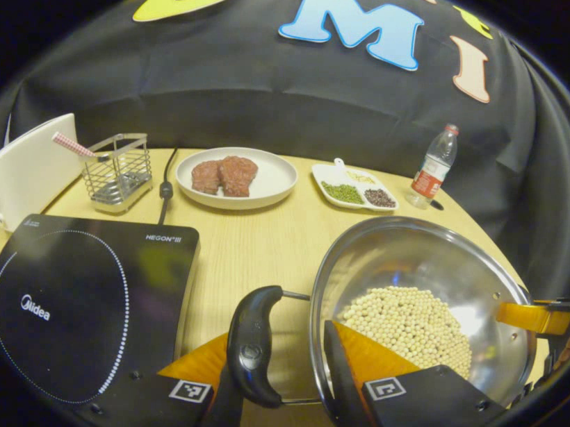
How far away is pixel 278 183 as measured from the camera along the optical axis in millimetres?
403

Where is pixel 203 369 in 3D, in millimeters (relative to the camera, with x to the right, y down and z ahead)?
(-38, 81, 74)

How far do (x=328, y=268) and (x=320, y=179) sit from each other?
299 millimetres

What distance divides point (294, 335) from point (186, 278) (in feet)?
0.379

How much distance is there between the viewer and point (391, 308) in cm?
19.5

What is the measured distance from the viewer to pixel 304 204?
1.202 feet

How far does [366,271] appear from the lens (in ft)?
0.690

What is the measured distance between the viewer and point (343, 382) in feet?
0.206

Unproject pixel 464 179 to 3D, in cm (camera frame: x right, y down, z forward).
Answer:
(49.7, -12.0, 46.3)

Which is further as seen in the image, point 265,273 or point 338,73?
point 338,73

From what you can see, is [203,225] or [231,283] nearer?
[231,283]

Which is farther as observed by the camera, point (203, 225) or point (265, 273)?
point (203, 225)

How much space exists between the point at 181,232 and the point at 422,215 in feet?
1.455

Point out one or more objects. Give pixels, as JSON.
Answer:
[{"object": "cooktop", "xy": [90, 303]}]

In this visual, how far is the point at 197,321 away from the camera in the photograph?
0.571 feet

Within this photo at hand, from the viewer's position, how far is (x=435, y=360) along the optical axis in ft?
0.438

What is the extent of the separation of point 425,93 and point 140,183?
639mm

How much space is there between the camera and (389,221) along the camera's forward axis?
0.209 meters
